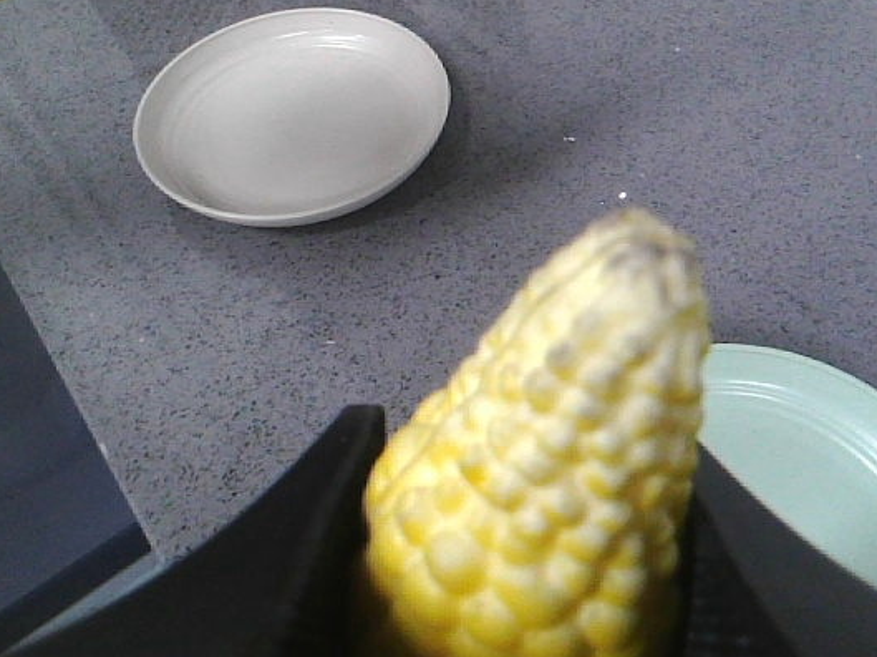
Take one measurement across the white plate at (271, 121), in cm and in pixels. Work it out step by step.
Actual span ~ 19.4 cm
Edges: (135, 149), (448, 86)
Span in the image = sqrt((448 - 135)**2 + (149 - 86)**2) = 319 px
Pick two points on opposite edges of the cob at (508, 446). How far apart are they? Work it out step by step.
Actual span ~ 3.3 cm
Edges: (395, 435), (693, 466)
Span in the image = sqrt((693 - 395)**2 + (466 - 435)**2) = 300 px
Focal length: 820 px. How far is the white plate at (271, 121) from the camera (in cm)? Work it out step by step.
Distance from the camera = focal length * actual span / span in the image = 820 * 19.4 / 319 = 49.9 cm
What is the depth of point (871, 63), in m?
0.562
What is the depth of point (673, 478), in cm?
8.2
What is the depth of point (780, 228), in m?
0.477
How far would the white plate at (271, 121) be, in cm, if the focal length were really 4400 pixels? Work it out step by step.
Distance from the camera = focal length * actual span / span in the image = 4400 * 19.4 / 319 = 267.6 cm
